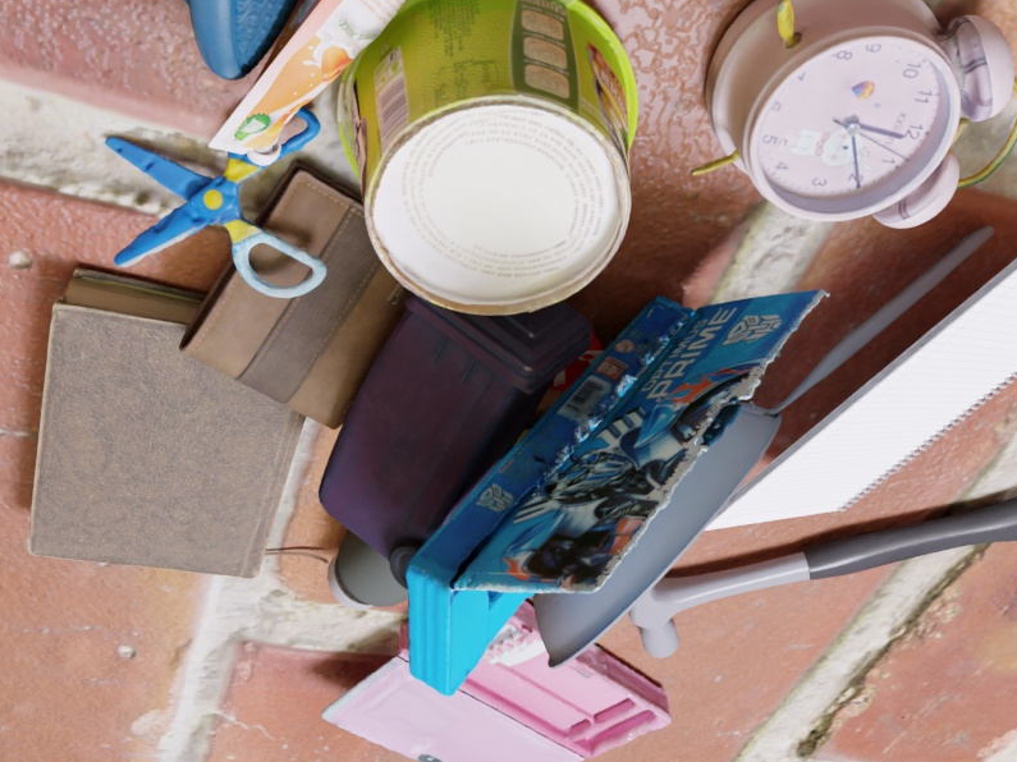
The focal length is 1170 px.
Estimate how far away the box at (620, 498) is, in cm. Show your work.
Edges: (804, 291), (439, 692)
True span ≈ 27.4 cm
Span in the image = √((804 - 439)² + (692 - 291)²) = 542 px
Depth = focal length × true span / span in the image = 1170 × 27.4 / 542 = 59.1 cm
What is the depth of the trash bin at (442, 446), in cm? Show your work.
Edges: (567, 304), (380, 555)
True span ≈ 17.0 cm
Span in the image = √((567 - 380)² + (555 - 304)²) = 313 px
Depth = focal length × true span / span in the image = 1170 × 17.0 / 313 = 63.5 cm
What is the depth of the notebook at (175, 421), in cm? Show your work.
Edges: (182, 288), (153, 567)
True span ≈ 16.9 cm
Span in the image = √((182 - 153)² + (567 - 288)²) = 281 px
Depth = focal length × true span / span in the image = 1170 × 16.9 / 281 = 70.4 cm
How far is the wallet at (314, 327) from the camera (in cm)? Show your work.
Edges: (356, 201), (255, 390)
True span ≈ 11.4 cm
Span in the image = √((356 - 255)² + (390 - 201)²) = 214 px
Depth = focal length × true span / span in the image = 1170 × 11.4 / 214 = 62.3 cm
